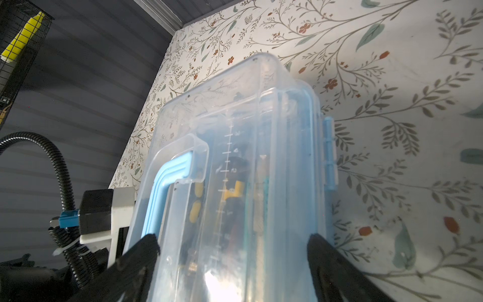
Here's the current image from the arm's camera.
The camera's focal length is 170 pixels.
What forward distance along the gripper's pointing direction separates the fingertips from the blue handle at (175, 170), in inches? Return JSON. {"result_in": 2.8}
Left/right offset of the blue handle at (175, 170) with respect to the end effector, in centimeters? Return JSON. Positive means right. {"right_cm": -5.2}
